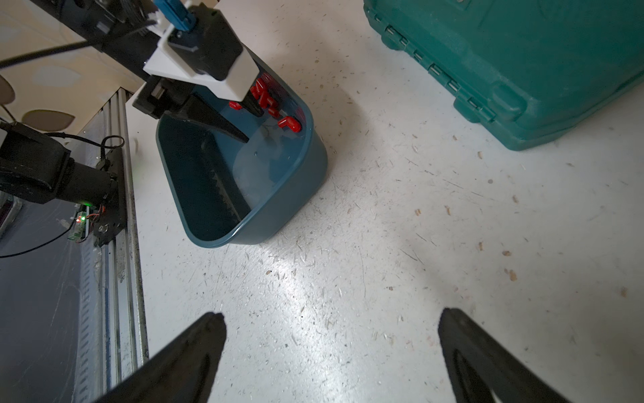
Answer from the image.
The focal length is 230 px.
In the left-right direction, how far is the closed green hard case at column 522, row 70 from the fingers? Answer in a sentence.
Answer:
Compared with the fingertips, the closed green hard case at column 522, row 70 sits off to the side by 13.0 centimeters to the right.
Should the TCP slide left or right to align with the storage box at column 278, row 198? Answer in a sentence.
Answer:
Relative to the gripper, the storage box at column 278, row 198 is on the left.
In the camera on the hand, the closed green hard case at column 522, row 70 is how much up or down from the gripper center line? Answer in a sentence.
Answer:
The vertical component of the closed green hard case at column 522, row 70's offset from the gripper axis, in the wrist image, is 9.2 centimeters up.
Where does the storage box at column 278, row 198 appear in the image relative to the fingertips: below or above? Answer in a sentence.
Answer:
In the image, the storage box at column 278, row 198 is above the fingertips.
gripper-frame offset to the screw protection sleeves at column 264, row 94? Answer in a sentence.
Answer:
Measured from the fingertips in the gripper frame, the screw protection sleeves at column 264, row 94 lie 8.2 centimeters to the left, 7.0 centimeters up and 25.2 centimeters forward.
